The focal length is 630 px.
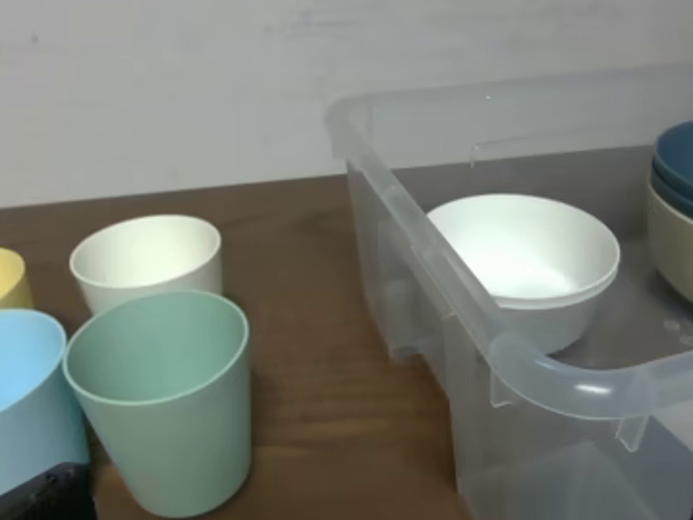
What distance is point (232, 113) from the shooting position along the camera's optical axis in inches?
22.87

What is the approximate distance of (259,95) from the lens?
575mm

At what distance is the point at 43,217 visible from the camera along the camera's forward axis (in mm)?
580

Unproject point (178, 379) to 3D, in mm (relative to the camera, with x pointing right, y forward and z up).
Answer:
(-84, 320, -60)

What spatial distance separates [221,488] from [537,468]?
157mm

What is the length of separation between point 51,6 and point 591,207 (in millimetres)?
456

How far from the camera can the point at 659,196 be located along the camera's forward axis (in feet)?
1.219

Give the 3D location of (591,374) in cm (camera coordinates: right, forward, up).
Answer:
(6.5, 16.1, -3.0)

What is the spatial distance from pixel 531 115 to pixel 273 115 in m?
0.266

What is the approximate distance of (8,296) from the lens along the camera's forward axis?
314 mm

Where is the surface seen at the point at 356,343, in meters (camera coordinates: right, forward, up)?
(0.007, 0.397, -0.053)

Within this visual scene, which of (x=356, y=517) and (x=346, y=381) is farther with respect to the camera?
(x=346, y=381)

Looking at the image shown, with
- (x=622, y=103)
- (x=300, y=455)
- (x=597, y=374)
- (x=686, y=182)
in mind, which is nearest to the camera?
(x=597, y=374)

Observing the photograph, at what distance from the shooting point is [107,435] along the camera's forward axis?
0.844 ft

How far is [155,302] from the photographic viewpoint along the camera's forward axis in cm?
30.3

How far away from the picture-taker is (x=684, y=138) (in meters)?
0.412

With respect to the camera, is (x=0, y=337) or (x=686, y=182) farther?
(x=686, y=182)

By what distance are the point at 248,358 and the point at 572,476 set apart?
142 mm

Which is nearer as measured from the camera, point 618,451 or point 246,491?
point 618,451

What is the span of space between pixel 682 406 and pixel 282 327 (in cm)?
27.9

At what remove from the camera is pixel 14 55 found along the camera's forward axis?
1.765ft

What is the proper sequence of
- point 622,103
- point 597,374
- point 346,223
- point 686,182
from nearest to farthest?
point 597,374
point 686,182
point 622,103
point 346,223

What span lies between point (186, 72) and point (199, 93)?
0.021 meters
